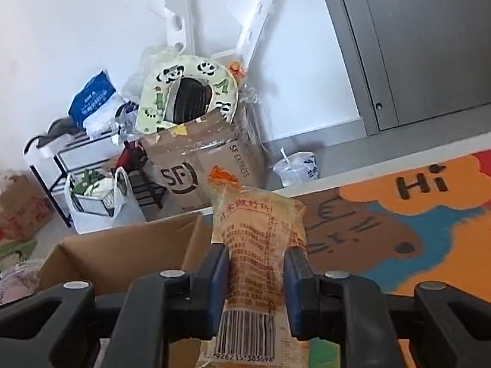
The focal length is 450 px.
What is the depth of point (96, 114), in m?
1.941
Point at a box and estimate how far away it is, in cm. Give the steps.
Pixel: (190, 152)
Edges: (154, 178), (260, 140)
Span in the image = √((260 - 154)² + (178 - 140)²) = 113 px
True span ≈ 46.6 cm
Depth = focal length · true span / span in the image = 450 · 46.6 / 113 = 185.6 cm
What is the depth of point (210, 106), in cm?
166.2
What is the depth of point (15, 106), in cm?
213.4
